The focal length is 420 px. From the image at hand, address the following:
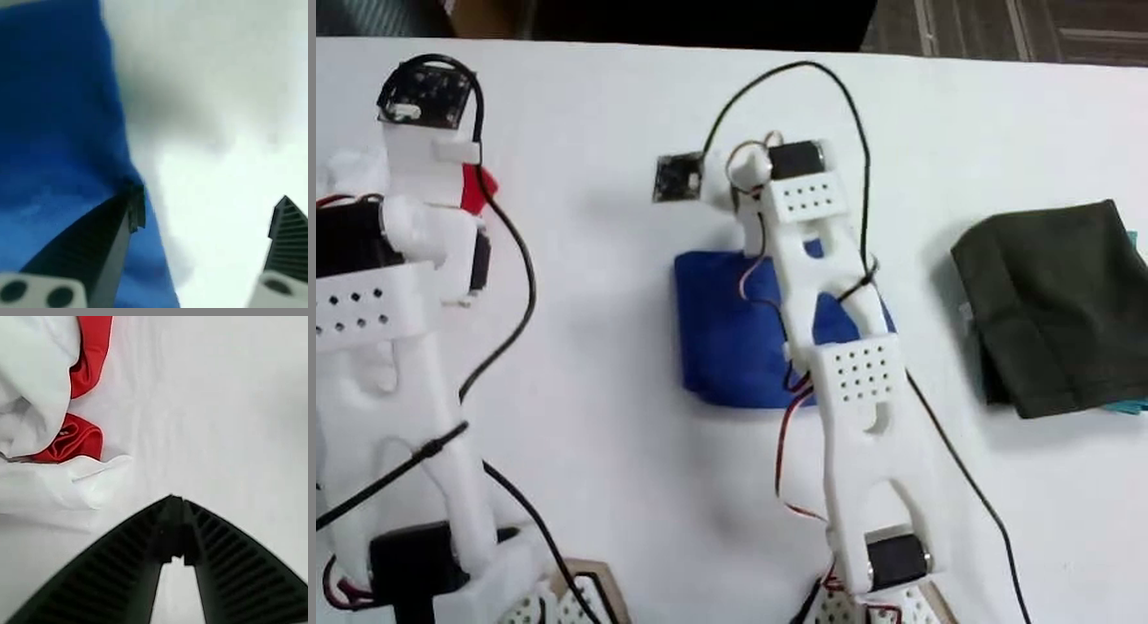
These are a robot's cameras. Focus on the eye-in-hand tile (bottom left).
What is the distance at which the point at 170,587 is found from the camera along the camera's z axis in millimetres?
291

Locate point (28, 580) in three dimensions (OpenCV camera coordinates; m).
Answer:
(-0.088, 0.078, 0.314)

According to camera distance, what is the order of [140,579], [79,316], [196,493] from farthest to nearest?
[196,493], [79,316], [140,579]

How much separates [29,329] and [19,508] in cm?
10.5

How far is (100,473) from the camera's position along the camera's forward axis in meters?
0.27

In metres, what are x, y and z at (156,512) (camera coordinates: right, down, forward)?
(0.001, 0.013, 0.126)

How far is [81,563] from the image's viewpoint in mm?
103

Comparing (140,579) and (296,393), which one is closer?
(140,579)

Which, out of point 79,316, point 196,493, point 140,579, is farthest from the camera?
point 196,493

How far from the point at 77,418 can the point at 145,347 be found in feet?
0.21

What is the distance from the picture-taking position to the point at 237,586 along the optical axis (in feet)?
0.30

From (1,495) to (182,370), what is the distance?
135 mm

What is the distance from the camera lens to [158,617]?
0.29 m

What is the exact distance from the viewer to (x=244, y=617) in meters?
0.08

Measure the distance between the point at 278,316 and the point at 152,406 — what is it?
101 mm

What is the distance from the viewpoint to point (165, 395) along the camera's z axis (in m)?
0.28

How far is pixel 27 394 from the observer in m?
0.24

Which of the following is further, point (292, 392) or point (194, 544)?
point (292, 392)

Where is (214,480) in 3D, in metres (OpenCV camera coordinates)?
(0.040, 0.007, 0.277)

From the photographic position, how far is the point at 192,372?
0.27 metres

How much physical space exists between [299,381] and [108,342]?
0.12 m

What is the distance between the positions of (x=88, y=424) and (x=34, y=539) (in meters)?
0.09
